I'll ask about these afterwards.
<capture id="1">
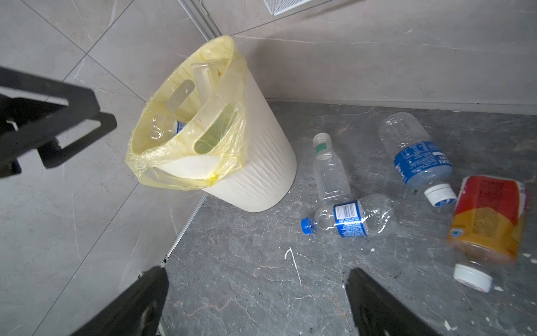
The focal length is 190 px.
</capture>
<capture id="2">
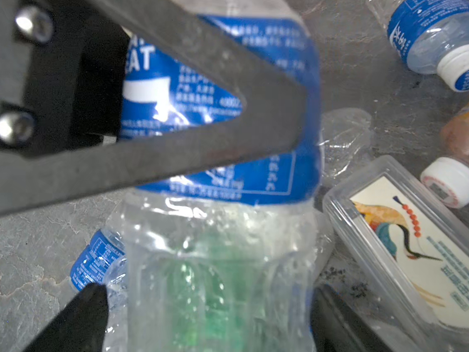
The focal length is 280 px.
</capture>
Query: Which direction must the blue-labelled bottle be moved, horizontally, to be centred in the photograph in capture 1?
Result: left
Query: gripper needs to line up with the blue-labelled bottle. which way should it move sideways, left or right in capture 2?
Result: right
